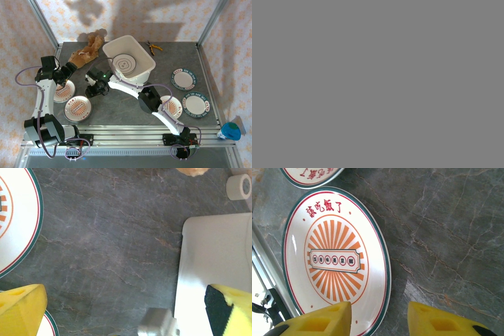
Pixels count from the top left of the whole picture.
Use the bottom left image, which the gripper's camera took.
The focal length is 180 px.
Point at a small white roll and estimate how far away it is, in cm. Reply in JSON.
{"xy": [238, 186], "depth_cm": 45.9}
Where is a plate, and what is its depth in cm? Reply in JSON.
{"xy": [1, 208], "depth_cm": 20.7}
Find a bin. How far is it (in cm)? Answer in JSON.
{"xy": [220, 263], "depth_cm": 30.6}
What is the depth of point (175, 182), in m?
0.374
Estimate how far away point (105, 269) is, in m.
0.293
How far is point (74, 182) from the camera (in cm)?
25.9
